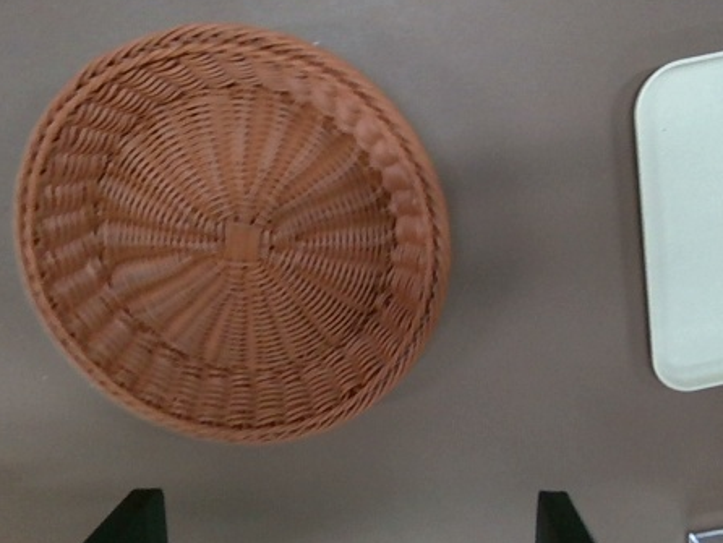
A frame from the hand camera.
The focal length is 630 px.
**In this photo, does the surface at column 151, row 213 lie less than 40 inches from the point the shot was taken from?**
Yes

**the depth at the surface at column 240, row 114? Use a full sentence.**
Seen from the camera, the surface at column 240, row 114 lies at a depth of 17.6 inches.

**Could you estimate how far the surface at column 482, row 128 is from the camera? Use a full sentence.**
The estimated depth of the surface at column 482, row 128 from the camera is 18.1 inches.

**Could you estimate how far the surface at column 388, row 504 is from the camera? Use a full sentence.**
The distance from the camera to the surface at column 388, row 504 is 22.0 inches.

